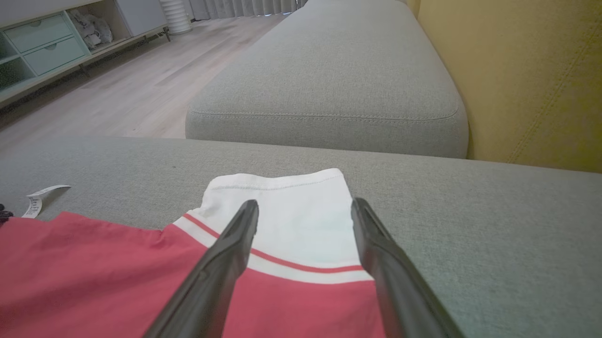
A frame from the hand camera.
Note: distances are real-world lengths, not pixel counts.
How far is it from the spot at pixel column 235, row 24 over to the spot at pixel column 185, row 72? Best guess: 1.60 m.
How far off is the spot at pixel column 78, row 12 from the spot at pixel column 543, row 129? 2.91 m
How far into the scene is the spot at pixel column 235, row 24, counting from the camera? Roughly 2.79 m from the viewpoint.
